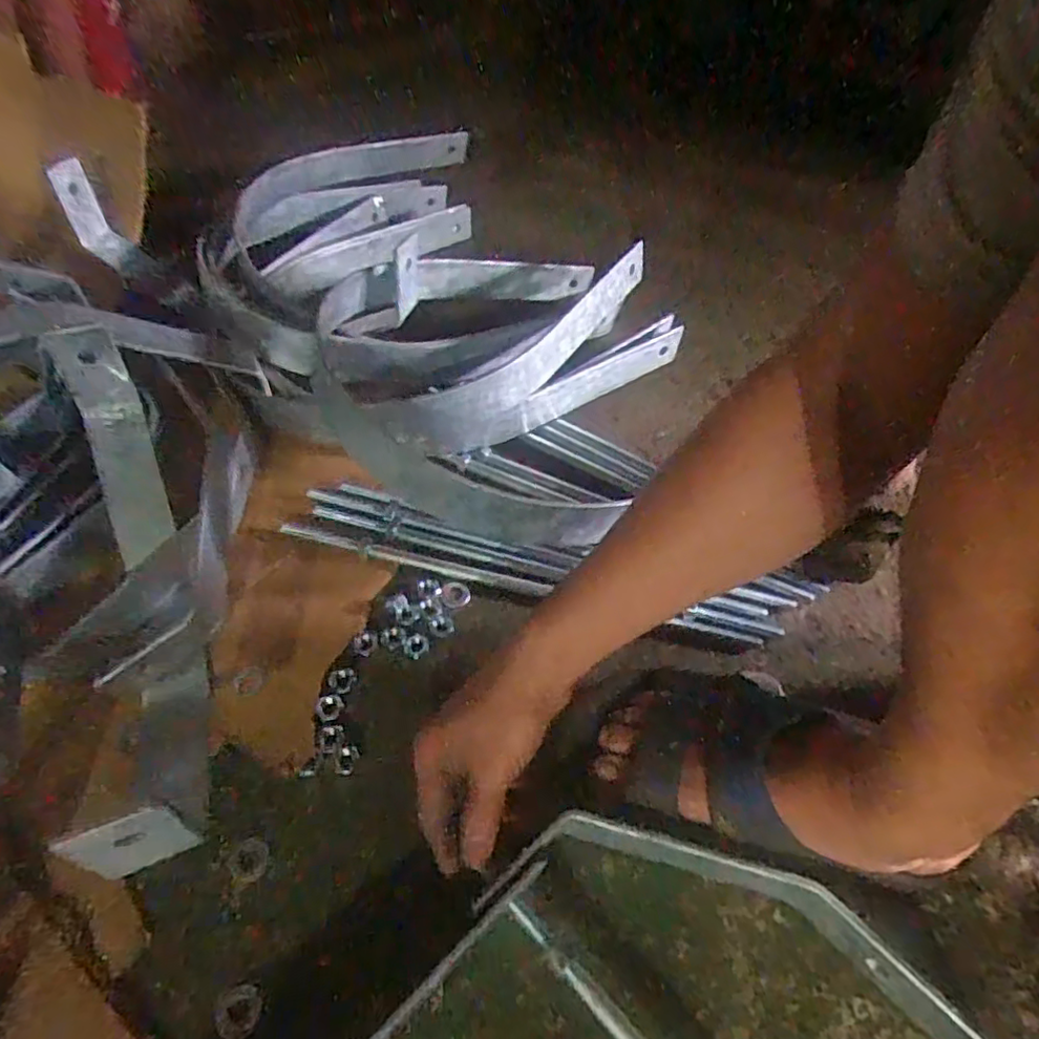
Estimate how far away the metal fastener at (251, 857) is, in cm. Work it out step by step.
Edges: (248, 837), (248, 884)
True size ≈ 3.0 cm
Apparent size = 884 - 837 = 47 px
Focal length ≈ 650 px
Distance = focal length × true size / apparent size = 650 × 3.0 / 47 = 41.5 cm
